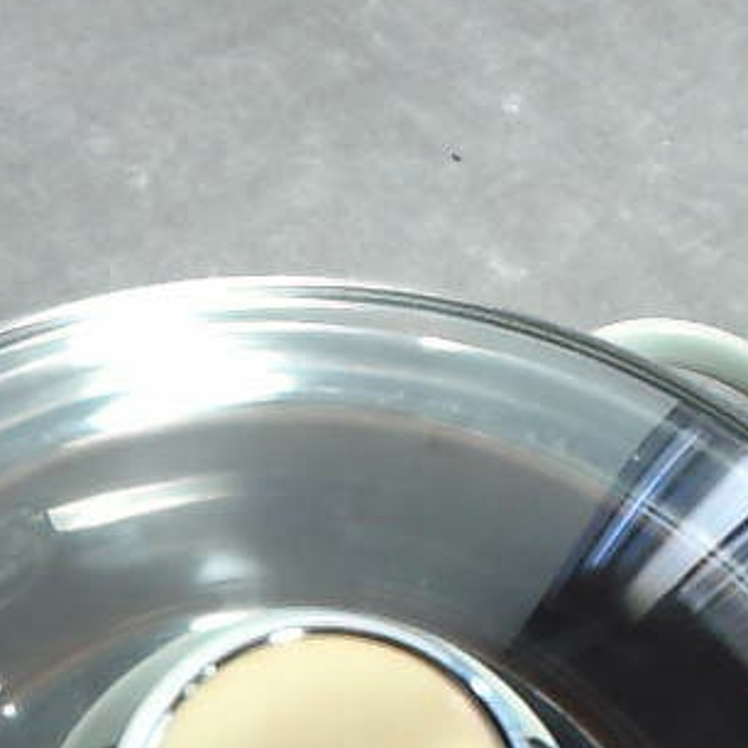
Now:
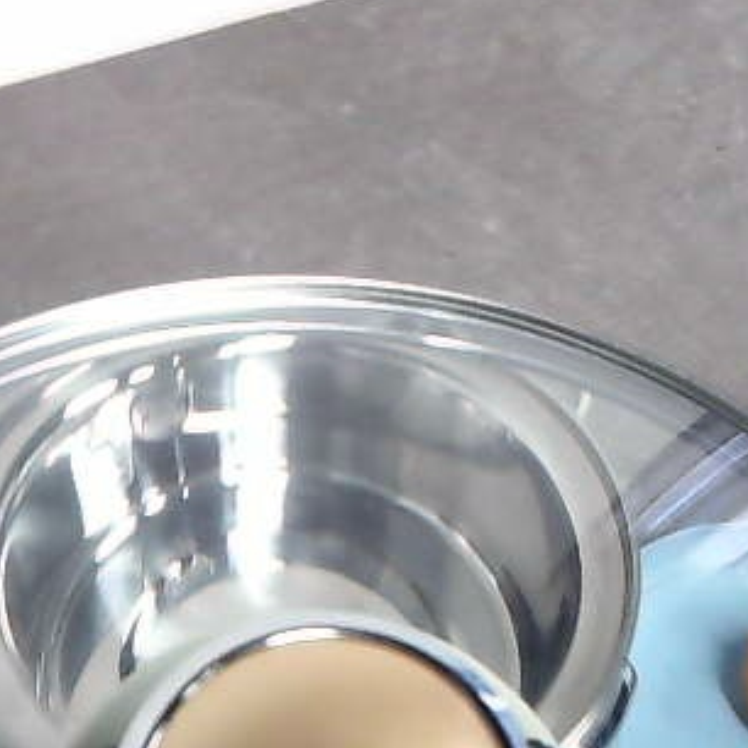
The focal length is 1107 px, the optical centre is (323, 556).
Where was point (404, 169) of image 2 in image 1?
[368, 21]
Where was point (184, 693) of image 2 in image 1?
moved
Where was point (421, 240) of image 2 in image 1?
[409, 137]
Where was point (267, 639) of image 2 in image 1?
moved
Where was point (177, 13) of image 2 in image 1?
out of view
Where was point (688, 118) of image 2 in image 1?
out of view
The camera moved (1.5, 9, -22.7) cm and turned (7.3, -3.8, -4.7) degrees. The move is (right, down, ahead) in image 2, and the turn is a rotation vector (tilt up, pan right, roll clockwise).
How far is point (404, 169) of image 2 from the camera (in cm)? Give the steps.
Match in image 1: (368, 21)
Lens distortion: small
Corrected for the turn = (368, 21) rotated by (-7.3, 3.8, 4.7) degrees = (474, 191)
Parallax in x = 474 - 404 = 70 px
Pixels from centre = 474 - 323 = 151 px
Depth = (focal length * move right - pixels from centre * move ahead) / parallax = (1107 * 1.5 - 151 * (-22.7)) / 70 = (1660.5 - (-3427.7)) / 70 = 5088.2 / 70 = 72.7 cm
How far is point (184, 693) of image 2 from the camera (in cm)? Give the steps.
Match in image 1: it moved, so can't triangulate
Depth by eye: about 11.1 cm
